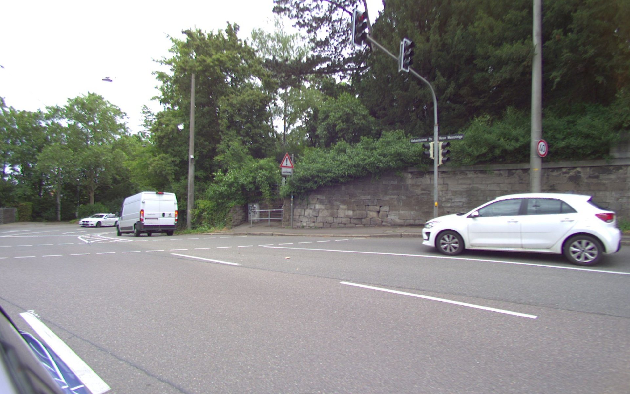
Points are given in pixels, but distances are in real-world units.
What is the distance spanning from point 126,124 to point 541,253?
53719mm

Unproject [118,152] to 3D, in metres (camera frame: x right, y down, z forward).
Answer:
(-23.70, -5.27, 40.48)

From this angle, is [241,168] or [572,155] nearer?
[572,155]

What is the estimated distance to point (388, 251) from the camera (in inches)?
368

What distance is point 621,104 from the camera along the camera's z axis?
36.7 feet

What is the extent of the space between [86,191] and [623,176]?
60339 millimetres

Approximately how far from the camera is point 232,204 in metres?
19.2

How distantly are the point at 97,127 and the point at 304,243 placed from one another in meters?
46.6

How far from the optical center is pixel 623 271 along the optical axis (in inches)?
241

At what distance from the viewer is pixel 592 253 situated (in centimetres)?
651

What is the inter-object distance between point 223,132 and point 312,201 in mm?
9306

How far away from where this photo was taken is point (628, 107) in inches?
402

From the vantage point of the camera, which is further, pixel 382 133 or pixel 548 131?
pixel 382 133

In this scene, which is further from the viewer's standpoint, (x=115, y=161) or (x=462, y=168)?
(x=115, y=161)

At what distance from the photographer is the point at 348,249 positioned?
1015cm

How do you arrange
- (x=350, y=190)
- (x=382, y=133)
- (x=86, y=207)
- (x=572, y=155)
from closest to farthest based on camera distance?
(x=572, y=155), (x=350, y=190), (x=382, y=133), (x=86, y=207)

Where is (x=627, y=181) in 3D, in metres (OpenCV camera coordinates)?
(10.29, -0.47, 10.60)

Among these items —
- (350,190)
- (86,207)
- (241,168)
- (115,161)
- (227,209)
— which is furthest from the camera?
(86,207)

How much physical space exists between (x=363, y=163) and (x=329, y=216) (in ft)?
9.44

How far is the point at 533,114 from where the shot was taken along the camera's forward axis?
11404 mm

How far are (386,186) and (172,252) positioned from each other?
889cm

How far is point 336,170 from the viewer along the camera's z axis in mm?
14771

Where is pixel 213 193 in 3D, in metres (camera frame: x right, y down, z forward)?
(-5.61, -0.11, 19.02)
